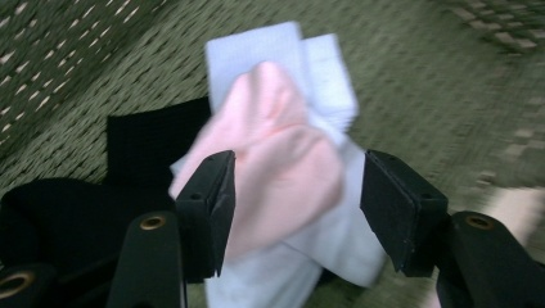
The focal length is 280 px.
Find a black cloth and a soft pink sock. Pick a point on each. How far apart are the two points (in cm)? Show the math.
Black cloth: pixel (67, 216), depth ≈ 17.4 cm
Soft pink sock: pixel (288, 167), depth ≈ 16.3 cm
Gap in the image plane ≈ 14.2 cm
Depth gap = 17.4 - 16.3 = 1.1 cm
Total distance = √(gap in the image plane² + depth gap²) = √(14.2² + 1.1²) = 14.2 cm
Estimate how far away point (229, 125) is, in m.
0.155
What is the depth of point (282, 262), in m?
0.168
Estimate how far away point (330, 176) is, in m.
0.172
